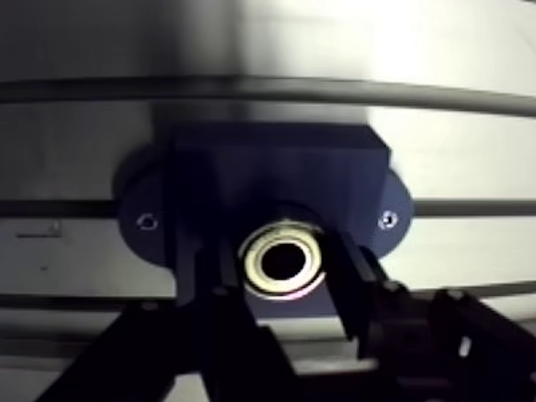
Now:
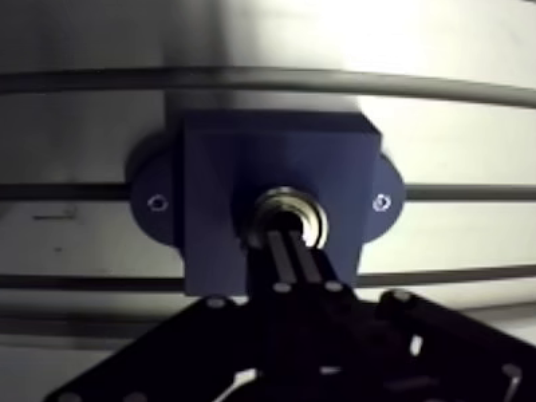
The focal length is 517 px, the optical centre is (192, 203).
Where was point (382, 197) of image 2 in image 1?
[388, 215]
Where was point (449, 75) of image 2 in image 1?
[461, 84]
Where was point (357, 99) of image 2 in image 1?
[363, 110]
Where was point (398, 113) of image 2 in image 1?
[407, 124]
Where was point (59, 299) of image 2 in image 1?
[46, 319]
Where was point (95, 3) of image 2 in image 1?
[80, 6]
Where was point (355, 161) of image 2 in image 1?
[362, 177]
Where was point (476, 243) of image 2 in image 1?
[484, 259]
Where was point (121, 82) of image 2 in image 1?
[108, 92]
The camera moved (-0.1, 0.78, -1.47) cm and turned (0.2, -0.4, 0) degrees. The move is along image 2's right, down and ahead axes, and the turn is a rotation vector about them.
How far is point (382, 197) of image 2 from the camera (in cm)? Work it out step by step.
In image 1: (388, 215)
Lens distortion: too large to triangulate
Depth by eye ≈ 21.3 cm
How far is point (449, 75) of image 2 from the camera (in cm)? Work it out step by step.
In image 1: (461, 84)
Lens distortion: too large to triangulate
Depth by eye ≈ 19.5 cm
